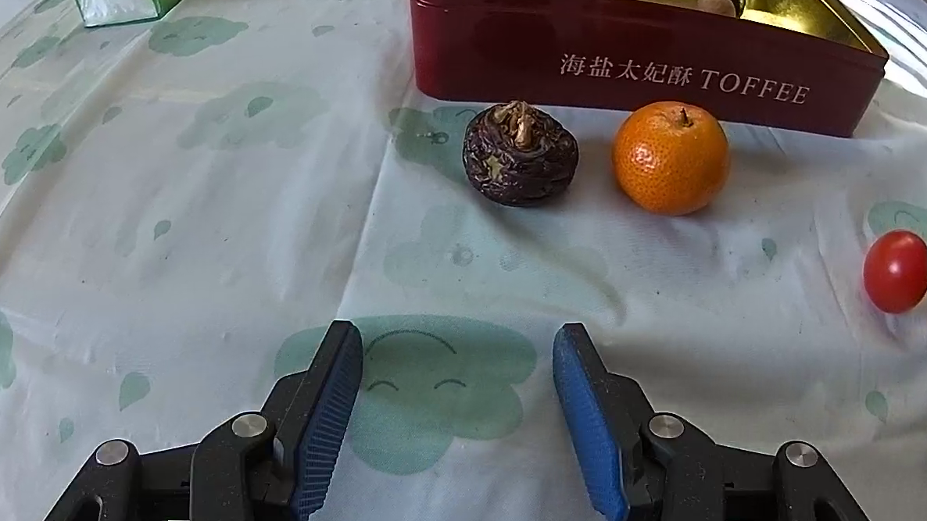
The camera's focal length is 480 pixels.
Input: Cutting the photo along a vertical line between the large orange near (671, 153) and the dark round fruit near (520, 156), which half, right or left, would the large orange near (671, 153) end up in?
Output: Right.
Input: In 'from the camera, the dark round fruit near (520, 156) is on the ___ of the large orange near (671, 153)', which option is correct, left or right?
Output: Left.
